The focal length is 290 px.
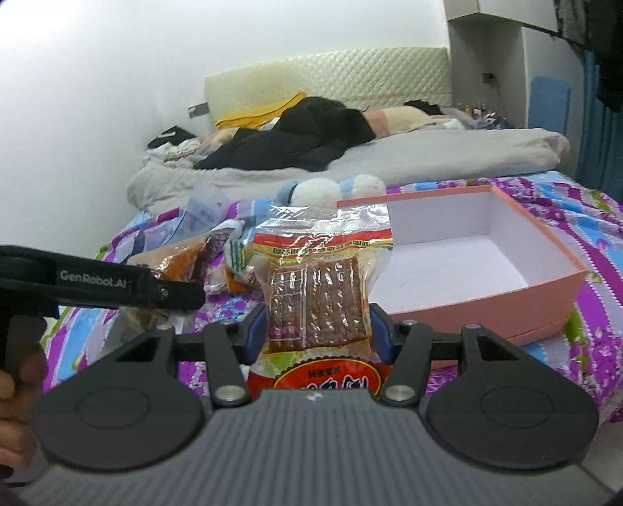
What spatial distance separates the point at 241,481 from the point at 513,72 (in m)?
2.367

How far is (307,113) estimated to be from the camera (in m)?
1.045

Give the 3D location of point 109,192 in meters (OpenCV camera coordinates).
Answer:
(-1.208, -0.288, 1.359)

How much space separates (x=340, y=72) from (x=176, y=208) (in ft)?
5.105

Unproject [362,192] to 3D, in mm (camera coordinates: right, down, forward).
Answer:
(104, -108, 634)

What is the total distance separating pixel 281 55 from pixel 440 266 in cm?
193.8

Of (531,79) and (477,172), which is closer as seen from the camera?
(477,172)

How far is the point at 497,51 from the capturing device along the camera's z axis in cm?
152.1

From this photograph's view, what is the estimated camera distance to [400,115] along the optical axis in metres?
1.255

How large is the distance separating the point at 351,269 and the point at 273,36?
2172mm

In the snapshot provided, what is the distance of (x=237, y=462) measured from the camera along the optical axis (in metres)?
0.037

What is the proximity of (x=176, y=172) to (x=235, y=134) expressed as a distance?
307 mm

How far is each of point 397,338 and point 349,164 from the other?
85.8cm

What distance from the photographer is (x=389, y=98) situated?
6.023 ft

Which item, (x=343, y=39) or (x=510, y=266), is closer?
(x=510, y=266)

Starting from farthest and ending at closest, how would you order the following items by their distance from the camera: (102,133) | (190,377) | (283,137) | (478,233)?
(102,133) > (283,137) > (478,233) > (190,377)

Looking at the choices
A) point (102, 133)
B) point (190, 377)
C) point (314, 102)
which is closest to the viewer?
point (190, 377)

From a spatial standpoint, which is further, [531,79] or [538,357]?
[531,79]

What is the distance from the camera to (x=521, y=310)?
0.277 meters

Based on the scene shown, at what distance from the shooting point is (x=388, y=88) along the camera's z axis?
1803mm

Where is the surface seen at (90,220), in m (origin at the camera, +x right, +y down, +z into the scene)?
(-1.193, -0.110, 1.191)

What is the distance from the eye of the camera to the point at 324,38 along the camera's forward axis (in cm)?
170.8

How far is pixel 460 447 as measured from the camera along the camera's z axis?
0.037m
